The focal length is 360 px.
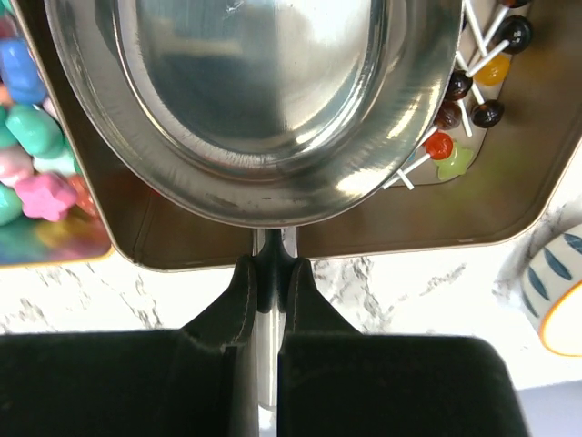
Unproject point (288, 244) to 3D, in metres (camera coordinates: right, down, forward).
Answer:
(-0.002, 0.009, 0.134)

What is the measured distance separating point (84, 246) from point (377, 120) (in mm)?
141

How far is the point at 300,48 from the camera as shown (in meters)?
0.128

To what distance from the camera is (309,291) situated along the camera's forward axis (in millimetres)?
105

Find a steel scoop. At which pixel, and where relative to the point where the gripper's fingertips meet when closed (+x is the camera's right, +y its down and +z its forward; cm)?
[255,101], offset (-0.8, -6.4, -1.7)

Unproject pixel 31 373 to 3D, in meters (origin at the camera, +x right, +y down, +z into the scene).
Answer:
(-0.024, 0.014, 0.032)

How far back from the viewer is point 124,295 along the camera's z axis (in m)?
0.239

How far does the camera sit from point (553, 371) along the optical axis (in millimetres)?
383

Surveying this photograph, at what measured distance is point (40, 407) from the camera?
3.0 centimetres

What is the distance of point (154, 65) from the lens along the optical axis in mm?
123

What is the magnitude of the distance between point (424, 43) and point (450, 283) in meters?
0.199

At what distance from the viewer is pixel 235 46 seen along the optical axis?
12.6 centimetres

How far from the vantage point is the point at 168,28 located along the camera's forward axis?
11.9 cm

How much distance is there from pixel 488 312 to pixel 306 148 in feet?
0.830

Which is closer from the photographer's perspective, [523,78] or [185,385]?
[185,385]

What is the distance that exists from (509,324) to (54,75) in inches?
14.42

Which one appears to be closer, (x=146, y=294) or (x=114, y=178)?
(x=114, y=178)

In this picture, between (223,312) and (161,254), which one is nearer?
(223,312)
